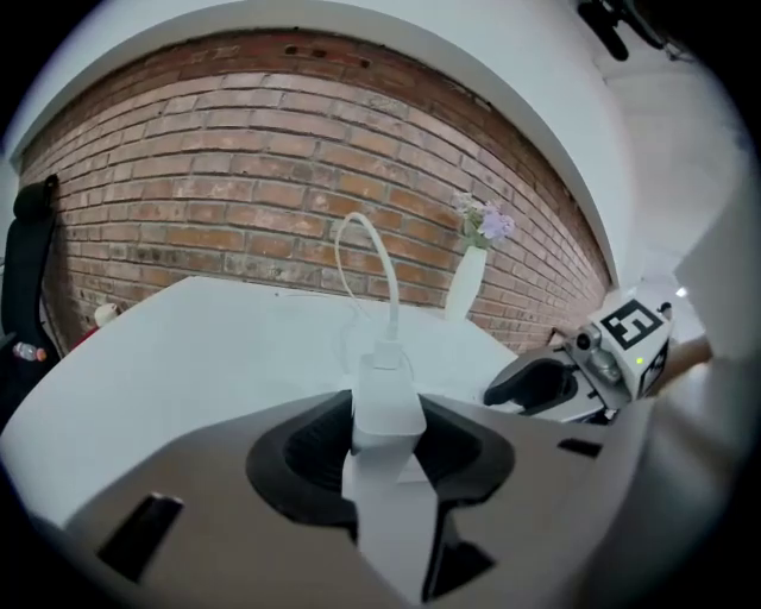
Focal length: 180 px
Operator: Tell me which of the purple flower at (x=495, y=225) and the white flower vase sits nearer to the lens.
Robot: purple flower
